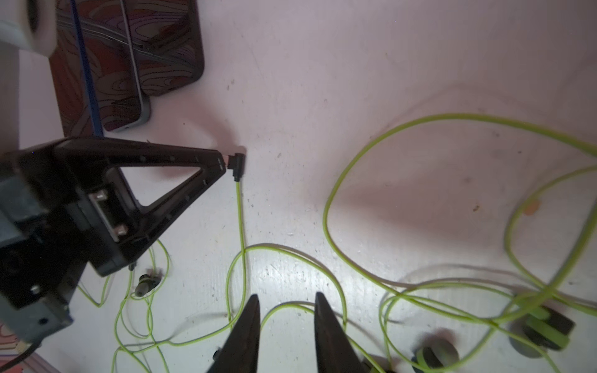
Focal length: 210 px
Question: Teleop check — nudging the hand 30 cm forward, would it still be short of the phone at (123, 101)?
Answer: No.

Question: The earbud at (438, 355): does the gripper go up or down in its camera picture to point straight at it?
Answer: Down.

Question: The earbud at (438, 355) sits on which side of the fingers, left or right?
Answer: Right.

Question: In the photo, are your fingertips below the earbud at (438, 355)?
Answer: No.

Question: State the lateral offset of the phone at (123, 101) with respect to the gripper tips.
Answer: 16.3 cm left.

